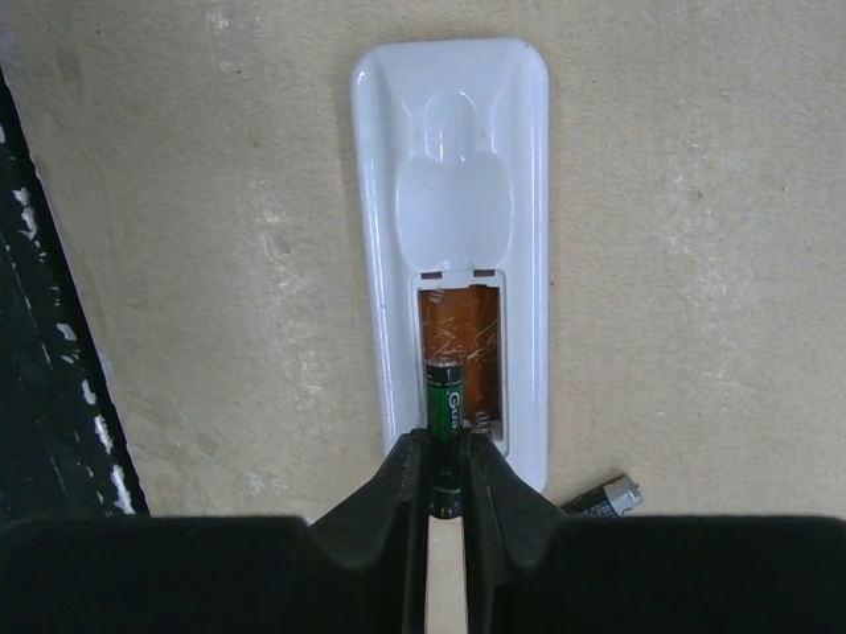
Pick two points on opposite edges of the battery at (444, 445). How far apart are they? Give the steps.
Real size ≈ 3.8 cm
Edge pixels: (444, 358), (444, 518)
Size in pixels = 518 − 358 = 160 px
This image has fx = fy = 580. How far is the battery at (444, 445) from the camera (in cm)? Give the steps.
Depth = focal length × real size ÷ size in pixels = 580 × 3.8 ÷ 160 = 13.8 cm
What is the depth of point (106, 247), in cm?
16.7
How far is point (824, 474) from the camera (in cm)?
19.3
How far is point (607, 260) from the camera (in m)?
0.168
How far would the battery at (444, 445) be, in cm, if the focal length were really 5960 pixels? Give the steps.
Depth = focal length × real size ÷ size in pixels = 5960 × 3.8 ÷ 160 = 141.6 cm
